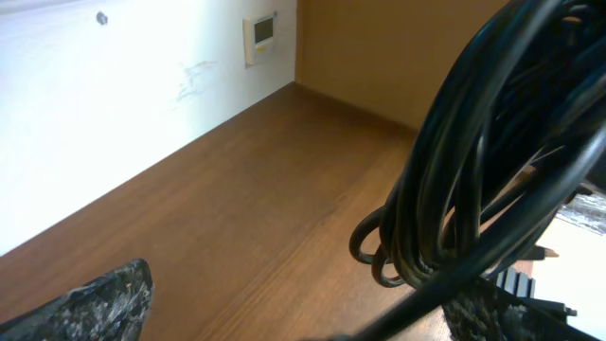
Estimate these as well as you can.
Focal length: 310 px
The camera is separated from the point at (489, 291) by 3 inches.
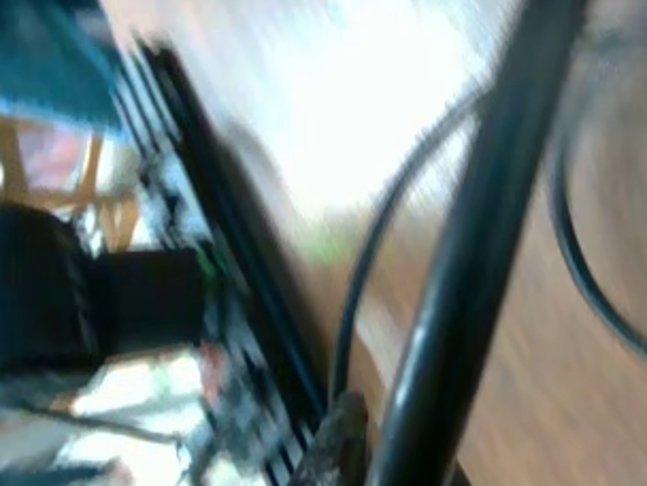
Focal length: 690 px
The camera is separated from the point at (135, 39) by 19 inches.
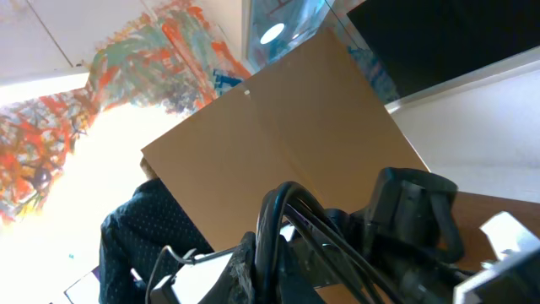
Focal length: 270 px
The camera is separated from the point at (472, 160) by 33 inches.
